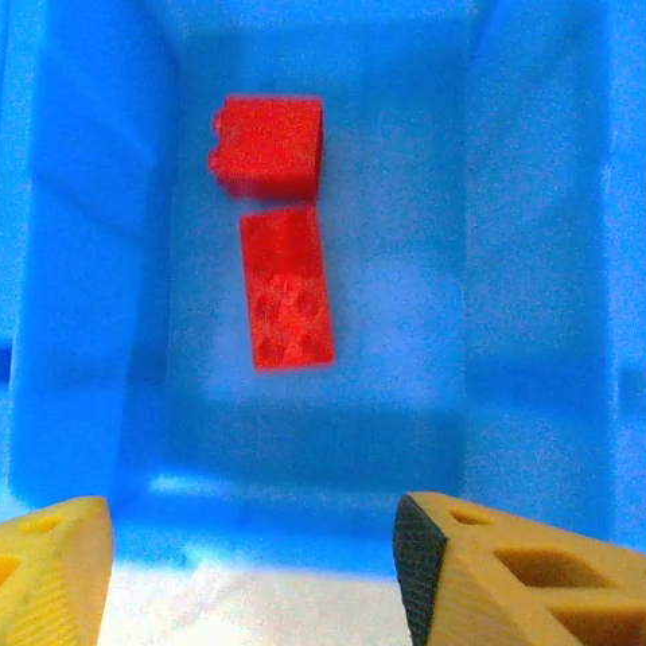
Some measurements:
Q1. Does the red lego at pixel [265, 158] measure wider than 0.022 meters? Reply YES or NO.
A1. YES.

Q2. quick one: does the blue bin at pixel [489, 205] move right or left to get to the red lego at pixel [265, 158]?
A2. Left.

